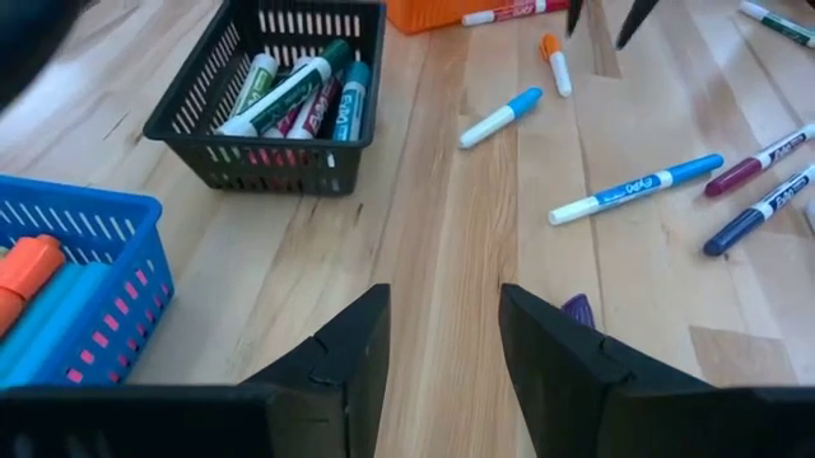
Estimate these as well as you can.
- Where does the black slotted plastic bin at pixel (284, 27) sit, left or right, with respect to the gripper?
= left
- What's the straight-line gap from fingertip to the blue bin at pixel (99, 222) in cm? Leave out the unit.
= 16.5
- What depth does the camera see the black slotted plastic bin at pixel (284, 27) at in cm? Leave out the unit.
= 29.6
- In this wrist-cam shot, should you move up or down to point straight at the black slotted plastic bin at pixel (284, 27)?
= up
